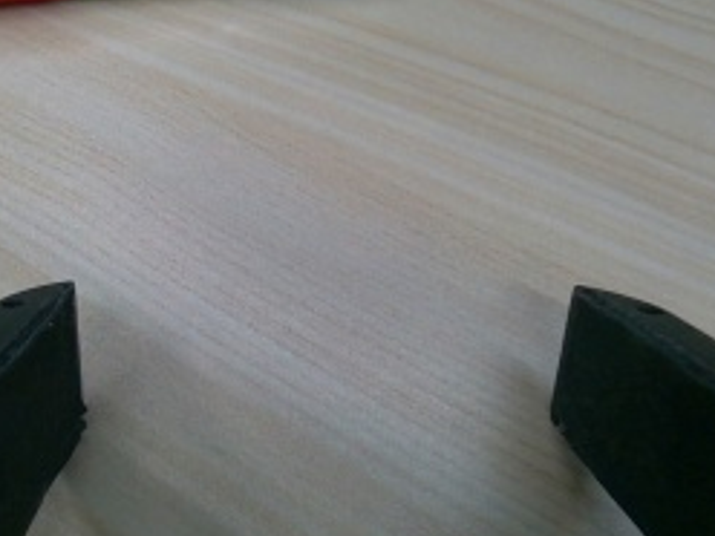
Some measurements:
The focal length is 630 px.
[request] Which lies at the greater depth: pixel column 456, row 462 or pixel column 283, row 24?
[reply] pixel column 283, row 24
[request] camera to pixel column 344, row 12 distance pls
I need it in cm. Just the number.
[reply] 15.4
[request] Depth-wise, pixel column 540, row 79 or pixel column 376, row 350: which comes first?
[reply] pixel column 376, row 350
